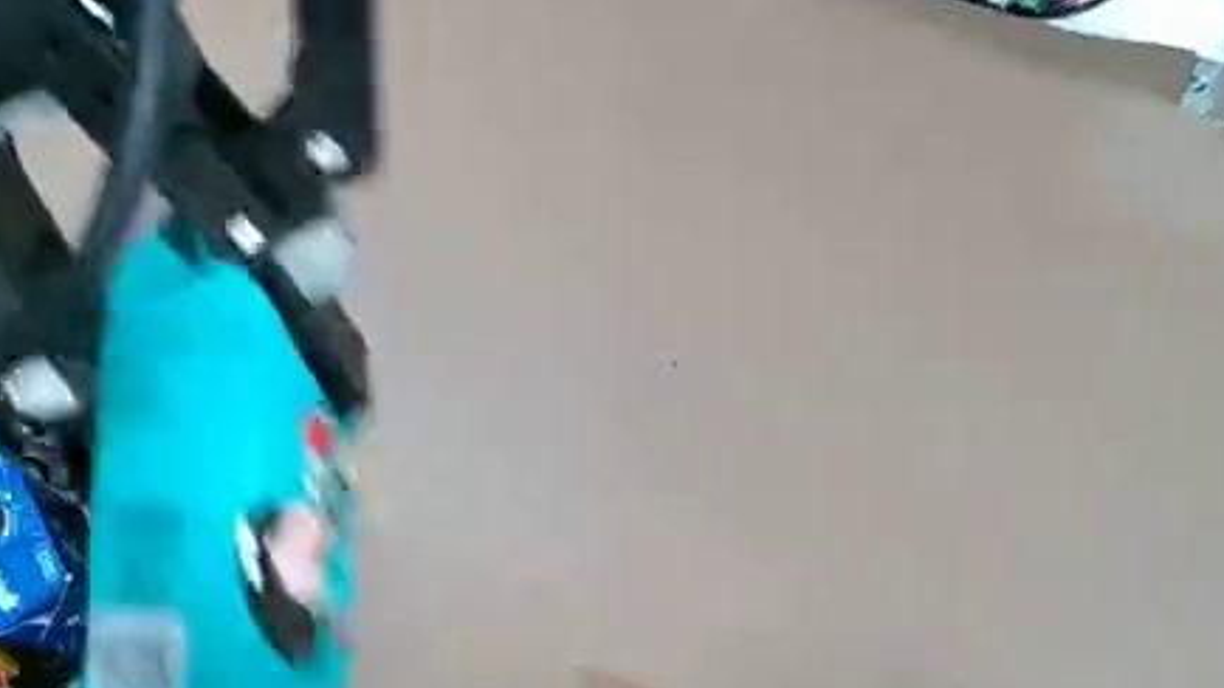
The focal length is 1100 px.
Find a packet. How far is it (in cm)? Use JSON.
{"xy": [212, 602], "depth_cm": 17.1}
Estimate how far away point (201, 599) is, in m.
0.171
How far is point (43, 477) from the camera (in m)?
0.612
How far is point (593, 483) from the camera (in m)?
0.625
